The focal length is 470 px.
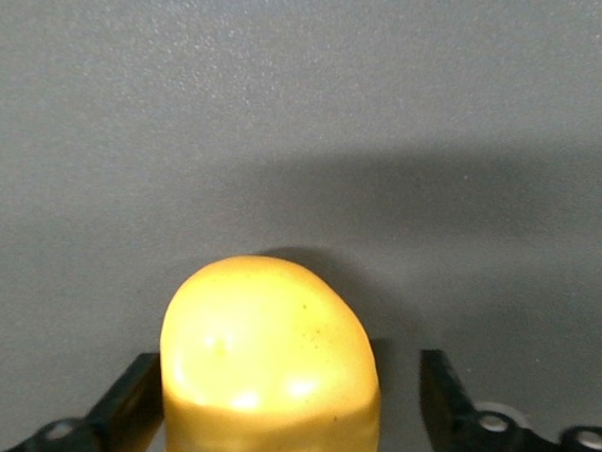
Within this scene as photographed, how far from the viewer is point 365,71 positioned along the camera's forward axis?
0.145 meters

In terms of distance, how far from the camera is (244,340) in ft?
0.394

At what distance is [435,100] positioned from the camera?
146 mm

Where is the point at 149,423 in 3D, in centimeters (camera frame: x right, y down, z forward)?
(-4.5, 5.8, 14.5)

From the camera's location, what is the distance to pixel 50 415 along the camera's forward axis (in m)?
0.183

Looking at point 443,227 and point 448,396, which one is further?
point 443,227

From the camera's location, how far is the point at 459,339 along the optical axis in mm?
163

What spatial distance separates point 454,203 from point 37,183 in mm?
140

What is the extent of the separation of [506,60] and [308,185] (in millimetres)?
73

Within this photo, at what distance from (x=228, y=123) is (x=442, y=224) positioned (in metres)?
0.077

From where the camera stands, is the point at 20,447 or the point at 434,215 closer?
the point at 20,447

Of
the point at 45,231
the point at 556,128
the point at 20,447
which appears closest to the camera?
the point at 20,447

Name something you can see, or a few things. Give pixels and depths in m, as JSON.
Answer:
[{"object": "potato", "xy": [268, 380], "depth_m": 0.118}]

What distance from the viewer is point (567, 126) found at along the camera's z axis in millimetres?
144

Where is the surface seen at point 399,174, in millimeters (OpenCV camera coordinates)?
(32, -17, 152)

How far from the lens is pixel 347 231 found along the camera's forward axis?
0.517 ft

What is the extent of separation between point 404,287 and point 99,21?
131mm

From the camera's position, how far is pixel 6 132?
6.30 inches
